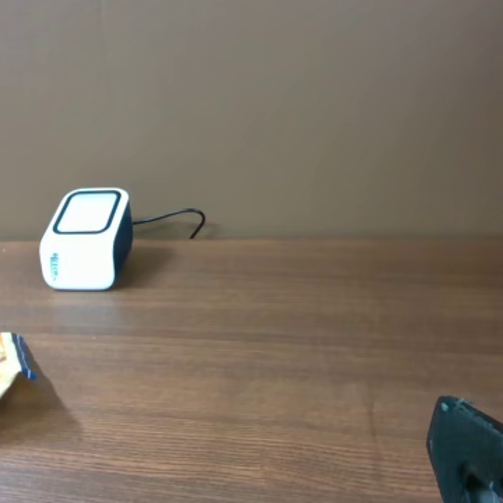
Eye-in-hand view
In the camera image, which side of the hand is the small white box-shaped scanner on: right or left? Left.
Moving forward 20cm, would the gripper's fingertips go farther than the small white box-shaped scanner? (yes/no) No.
